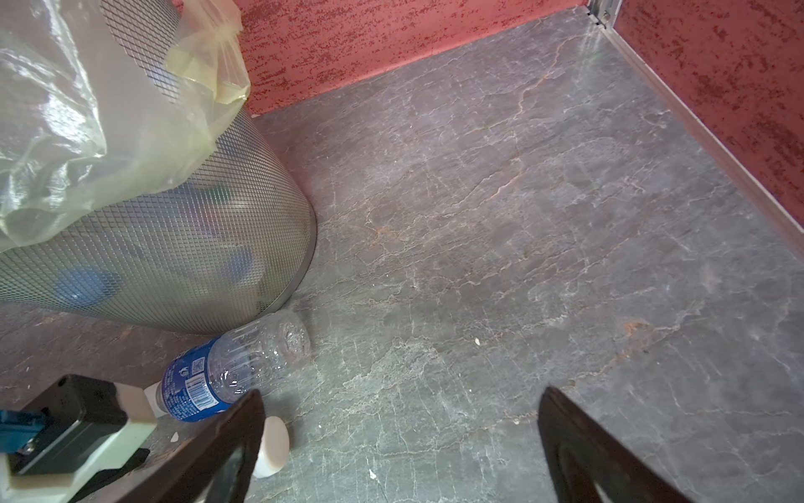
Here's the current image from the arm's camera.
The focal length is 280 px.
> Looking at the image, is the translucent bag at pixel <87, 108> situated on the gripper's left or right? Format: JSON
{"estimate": "left"}
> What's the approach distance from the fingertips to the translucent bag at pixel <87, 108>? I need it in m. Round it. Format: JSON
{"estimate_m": 0.07}
